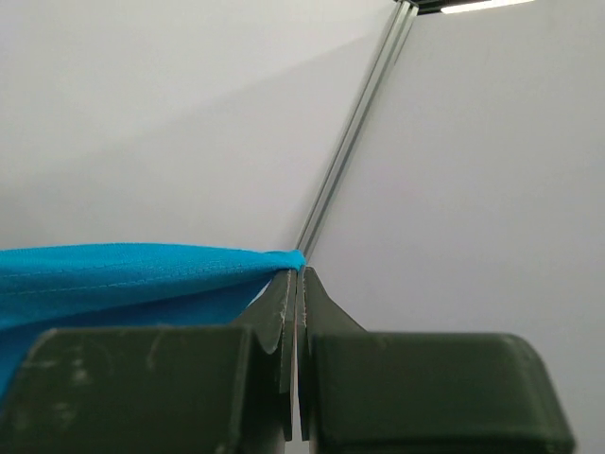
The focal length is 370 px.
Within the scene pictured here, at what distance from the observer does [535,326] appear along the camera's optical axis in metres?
0.394

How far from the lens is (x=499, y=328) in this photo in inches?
16.39

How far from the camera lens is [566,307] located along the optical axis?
0.378 metres

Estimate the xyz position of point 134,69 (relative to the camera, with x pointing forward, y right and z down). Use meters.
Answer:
(0.609, -0.281, -0.261)

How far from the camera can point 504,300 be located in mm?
423

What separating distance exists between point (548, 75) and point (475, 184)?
0.153 meters

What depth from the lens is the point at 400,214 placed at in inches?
23.45

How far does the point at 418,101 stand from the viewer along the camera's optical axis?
2.049ft

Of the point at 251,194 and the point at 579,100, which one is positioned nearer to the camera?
the point at 579,100

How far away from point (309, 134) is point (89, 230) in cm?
46.3

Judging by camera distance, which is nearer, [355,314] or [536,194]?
[536,194]

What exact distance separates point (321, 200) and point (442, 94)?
1.036 ft

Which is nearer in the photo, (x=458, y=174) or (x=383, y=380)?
(x=383, y=380)

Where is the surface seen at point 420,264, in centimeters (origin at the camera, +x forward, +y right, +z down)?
(53.2, 16.7, 5.4)

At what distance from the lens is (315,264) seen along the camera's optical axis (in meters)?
0.787

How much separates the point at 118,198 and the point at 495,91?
2.132 ft

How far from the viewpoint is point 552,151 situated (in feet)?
1.383

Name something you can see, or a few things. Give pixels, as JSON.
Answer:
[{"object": "t-shirt", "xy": [124, 274]}]
